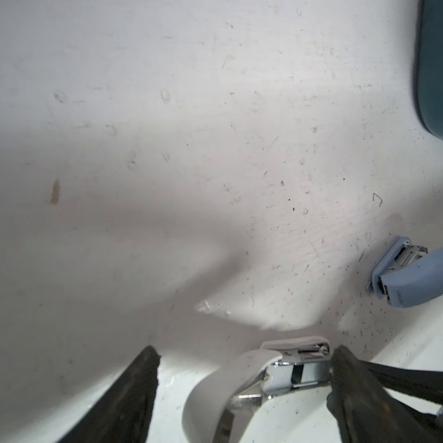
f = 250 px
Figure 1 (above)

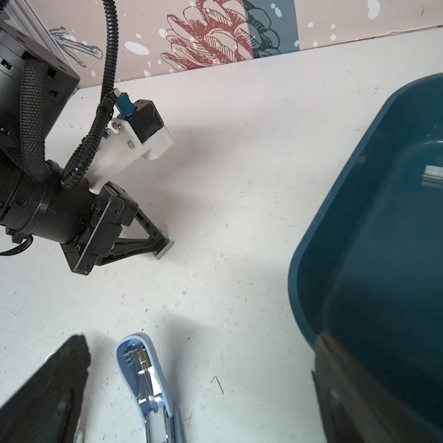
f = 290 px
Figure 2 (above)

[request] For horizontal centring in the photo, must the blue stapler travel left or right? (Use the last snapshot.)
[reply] right
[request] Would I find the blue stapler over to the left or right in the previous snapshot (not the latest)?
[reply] right
